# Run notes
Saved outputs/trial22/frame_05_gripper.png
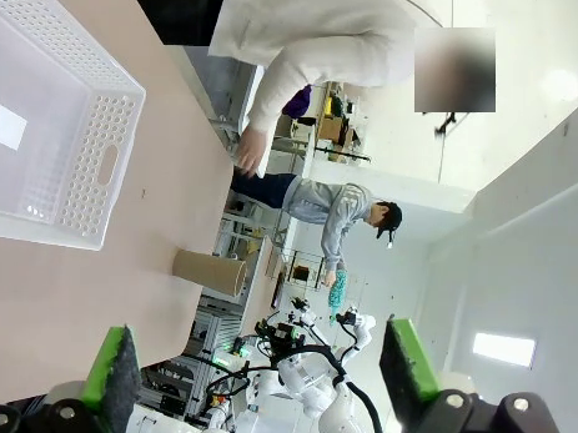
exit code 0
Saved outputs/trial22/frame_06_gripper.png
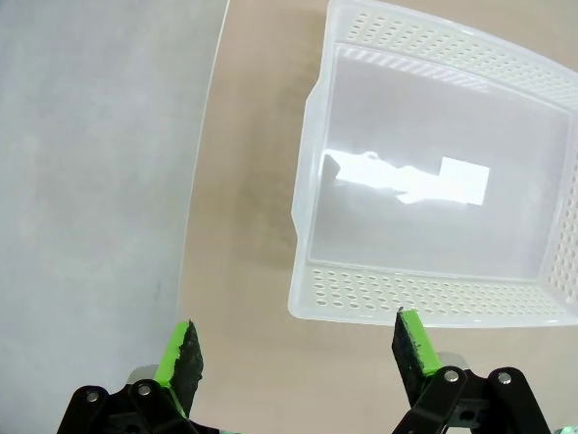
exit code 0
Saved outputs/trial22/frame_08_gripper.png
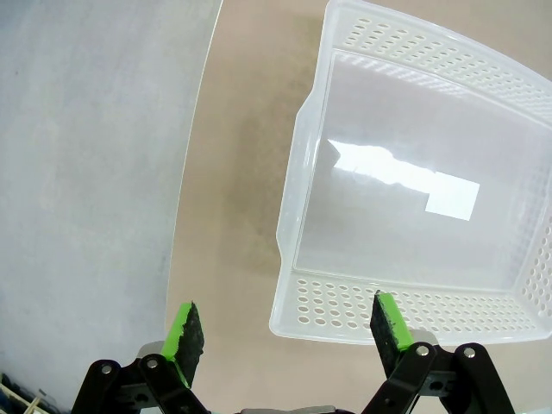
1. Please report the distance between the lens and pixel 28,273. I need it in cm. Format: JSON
{"answer_cm": 107}
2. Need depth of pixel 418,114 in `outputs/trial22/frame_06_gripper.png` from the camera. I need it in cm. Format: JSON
{"answer_cm": 29}
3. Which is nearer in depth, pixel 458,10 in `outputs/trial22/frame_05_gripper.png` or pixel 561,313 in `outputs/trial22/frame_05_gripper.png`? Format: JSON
{"answer": "pixel 561,313 in `outputs/trial22/frame_05_gripper.png`"}
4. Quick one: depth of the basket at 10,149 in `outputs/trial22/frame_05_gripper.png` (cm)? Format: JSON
{"answer_cm": 46}
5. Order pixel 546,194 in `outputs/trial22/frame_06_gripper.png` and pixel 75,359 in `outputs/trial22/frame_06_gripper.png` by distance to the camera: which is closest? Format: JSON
{"answer": "pixel 546,194 in `outputs/trial22/frame_06_gripper.png`"}
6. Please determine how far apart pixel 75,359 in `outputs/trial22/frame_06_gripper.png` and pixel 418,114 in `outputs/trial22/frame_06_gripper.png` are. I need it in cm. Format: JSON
{"answer_cm": 139}
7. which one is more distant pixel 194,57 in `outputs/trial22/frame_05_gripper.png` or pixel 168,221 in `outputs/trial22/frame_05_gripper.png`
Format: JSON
{"answer": "pixel 194,57 in `outputs/trial22/frame_05_gripper.png`"}
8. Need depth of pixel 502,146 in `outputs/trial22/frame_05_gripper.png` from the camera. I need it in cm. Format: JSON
{"answer_cm": 437}
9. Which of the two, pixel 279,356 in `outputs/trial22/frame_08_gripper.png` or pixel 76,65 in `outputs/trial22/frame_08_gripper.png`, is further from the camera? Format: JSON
{"answer": "pixel 76,65 in `outputs/trial22/frame_08_gripper.png`"}
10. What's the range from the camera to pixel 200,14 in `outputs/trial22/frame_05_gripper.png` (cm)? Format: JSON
{"answer_cm": 110}
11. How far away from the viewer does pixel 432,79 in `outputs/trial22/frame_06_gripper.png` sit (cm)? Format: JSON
{"answer_cm": 28}
